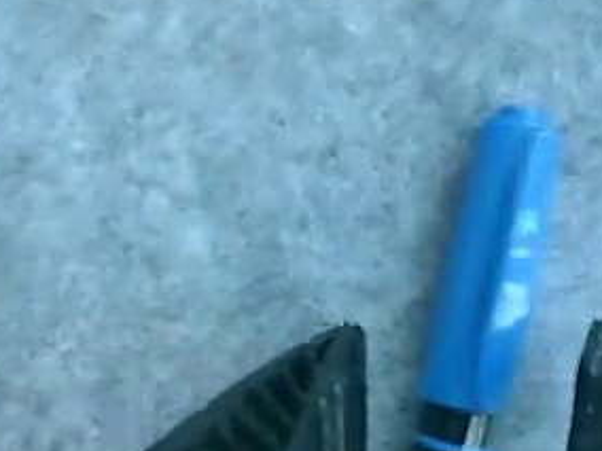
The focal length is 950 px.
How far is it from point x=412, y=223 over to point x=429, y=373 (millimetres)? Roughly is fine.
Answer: 22
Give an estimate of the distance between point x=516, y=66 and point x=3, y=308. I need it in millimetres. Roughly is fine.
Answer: 80
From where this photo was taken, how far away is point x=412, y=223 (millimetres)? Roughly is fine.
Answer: 135
